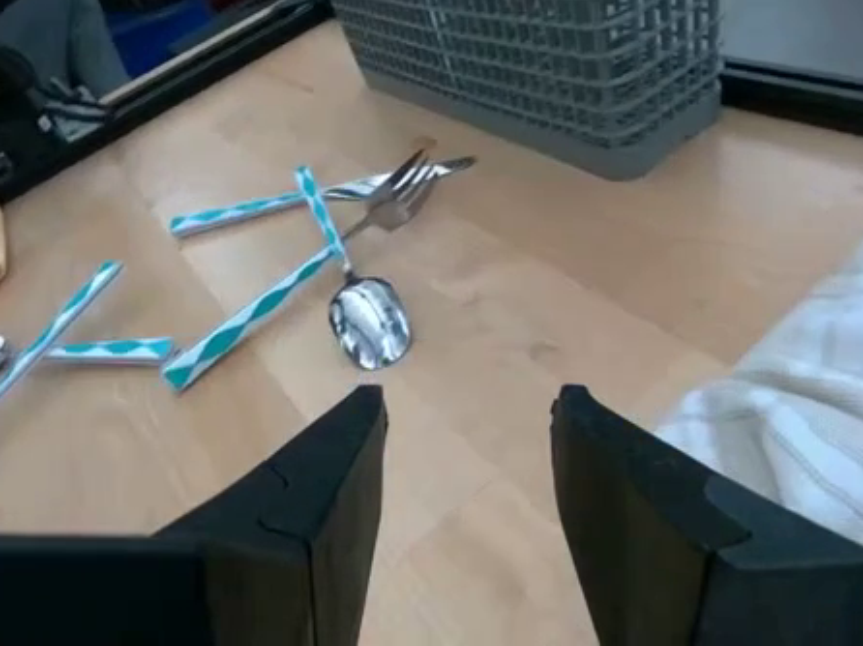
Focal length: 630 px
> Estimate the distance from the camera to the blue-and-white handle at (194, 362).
0.334 meters
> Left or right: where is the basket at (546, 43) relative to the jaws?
Right
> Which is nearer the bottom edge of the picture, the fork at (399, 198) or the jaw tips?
The jaw tips
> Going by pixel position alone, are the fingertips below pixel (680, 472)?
No
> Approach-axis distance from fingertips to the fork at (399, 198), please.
0.300 meters
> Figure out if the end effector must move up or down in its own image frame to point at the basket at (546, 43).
Up
